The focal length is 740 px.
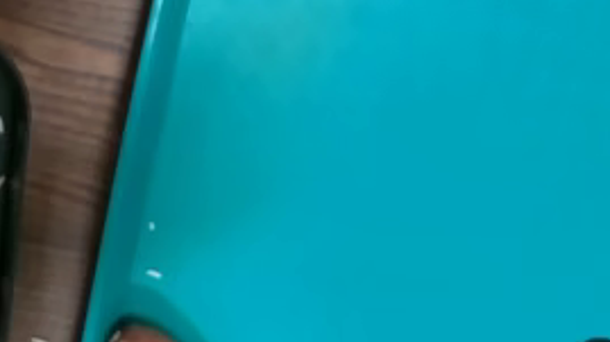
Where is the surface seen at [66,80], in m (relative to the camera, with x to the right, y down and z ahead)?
(-0.087, -0.033, 0.261)

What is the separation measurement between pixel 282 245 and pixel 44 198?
0.093 m

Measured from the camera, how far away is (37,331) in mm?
280

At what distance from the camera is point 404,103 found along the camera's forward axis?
0.967 ft

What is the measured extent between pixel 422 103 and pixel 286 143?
0.057m

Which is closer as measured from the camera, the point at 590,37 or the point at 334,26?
the point at 334,26

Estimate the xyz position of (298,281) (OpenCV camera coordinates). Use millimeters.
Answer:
(-3, 44, 300)

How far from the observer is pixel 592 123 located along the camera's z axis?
31.9cm

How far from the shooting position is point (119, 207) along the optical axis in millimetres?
267

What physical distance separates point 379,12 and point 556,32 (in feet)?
0.251

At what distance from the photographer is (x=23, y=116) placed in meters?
0.257

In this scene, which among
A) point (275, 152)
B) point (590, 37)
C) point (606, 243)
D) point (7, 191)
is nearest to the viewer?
point (7, 191)

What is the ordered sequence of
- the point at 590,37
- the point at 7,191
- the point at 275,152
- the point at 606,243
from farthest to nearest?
the point at 606,243, the point at 590,37, the point at 275,152, the point at 7,191

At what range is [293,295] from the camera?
30.1cm

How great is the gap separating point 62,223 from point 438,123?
0.499 ft

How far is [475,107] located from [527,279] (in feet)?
0.261

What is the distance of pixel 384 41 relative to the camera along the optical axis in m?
0.287

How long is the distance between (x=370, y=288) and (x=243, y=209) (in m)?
0.064

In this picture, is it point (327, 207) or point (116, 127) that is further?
point (327, 207)

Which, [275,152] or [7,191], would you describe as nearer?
[7,191]

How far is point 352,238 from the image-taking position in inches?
11.88

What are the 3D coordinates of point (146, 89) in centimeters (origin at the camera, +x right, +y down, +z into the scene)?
(-5.7, -2.9, 25.8)

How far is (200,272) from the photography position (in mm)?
288
